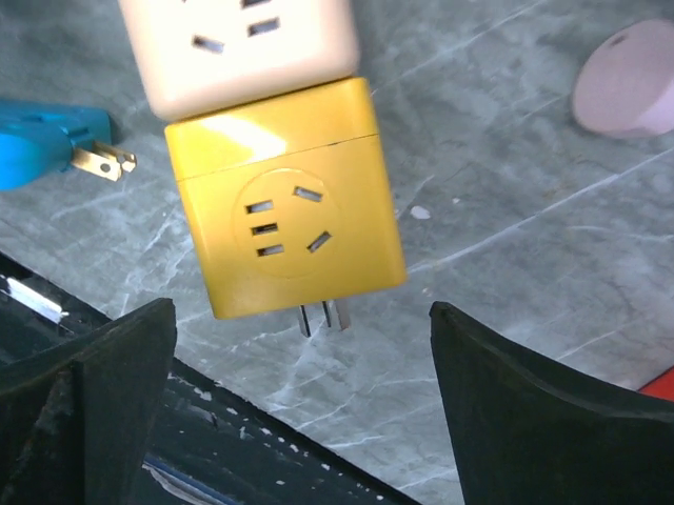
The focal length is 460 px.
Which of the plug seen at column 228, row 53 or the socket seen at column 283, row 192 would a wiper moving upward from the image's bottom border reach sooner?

the socket

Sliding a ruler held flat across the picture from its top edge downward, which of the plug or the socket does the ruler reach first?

the plug

